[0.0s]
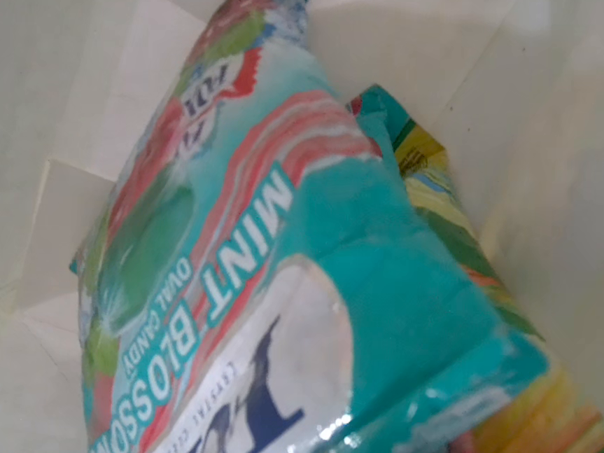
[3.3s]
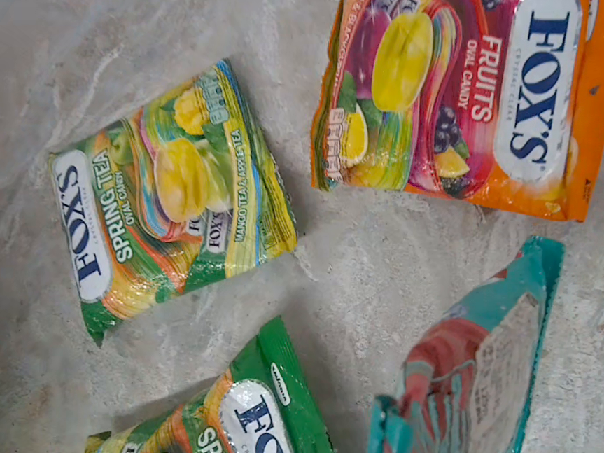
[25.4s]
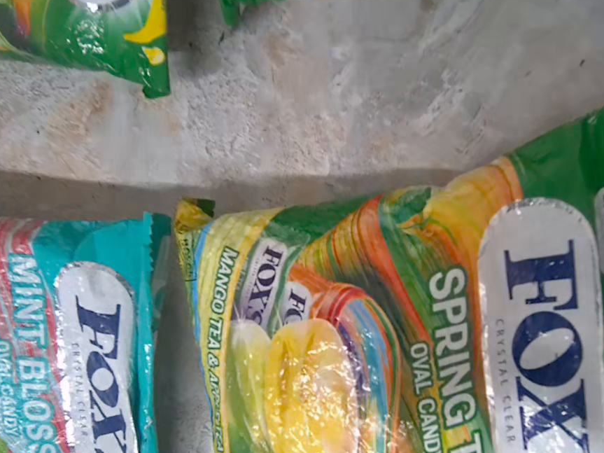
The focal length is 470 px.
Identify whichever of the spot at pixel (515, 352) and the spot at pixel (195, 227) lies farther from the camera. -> spot at pixel (195, 227)
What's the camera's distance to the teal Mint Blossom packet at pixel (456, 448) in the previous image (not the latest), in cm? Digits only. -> 10.1
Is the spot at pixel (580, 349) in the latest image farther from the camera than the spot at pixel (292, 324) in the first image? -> Yep.
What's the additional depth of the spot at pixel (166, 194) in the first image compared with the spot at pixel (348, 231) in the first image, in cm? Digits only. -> 4.6
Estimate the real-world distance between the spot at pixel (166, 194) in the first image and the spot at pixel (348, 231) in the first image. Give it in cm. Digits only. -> 6.3
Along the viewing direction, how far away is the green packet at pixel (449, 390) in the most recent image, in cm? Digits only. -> 12.9
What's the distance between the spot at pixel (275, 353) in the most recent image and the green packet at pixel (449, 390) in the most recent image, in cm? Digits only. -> 5.4
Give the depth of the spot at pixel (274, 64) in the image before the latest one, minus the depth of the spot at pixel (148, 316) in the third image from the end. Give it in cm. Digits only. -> 21.7
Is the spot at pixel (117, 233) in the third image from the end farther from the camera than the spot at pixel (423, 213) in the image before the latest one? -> Nope.
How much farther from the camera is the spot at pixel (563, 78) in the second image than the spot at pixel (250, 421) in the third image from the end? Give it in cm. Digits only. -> 15.8
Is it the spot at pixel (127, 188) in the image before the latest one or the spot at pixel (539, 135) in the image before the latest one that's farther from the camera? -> spot at pixel (127, 188) in the image before the latest one
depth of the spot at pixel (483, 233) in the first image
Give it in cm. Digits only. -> 14.7
